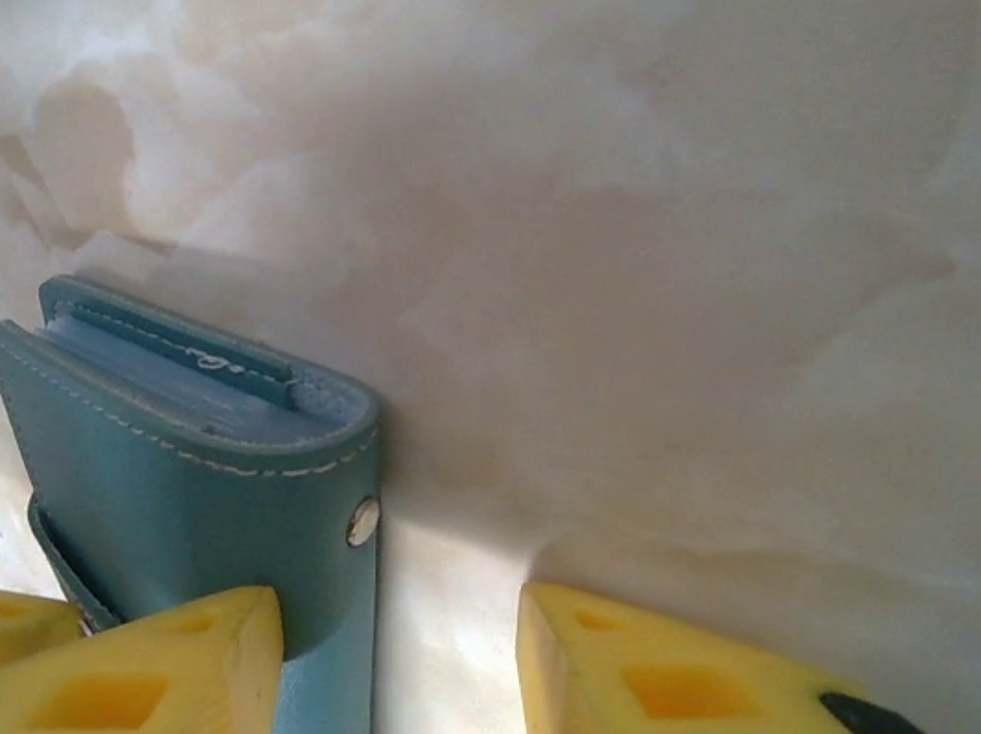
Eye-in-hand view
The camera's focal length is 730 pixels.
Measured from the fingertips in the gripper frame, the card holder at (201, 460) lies 2.3 cm to the left, 2.4 cm up and 0.1 cm forward.
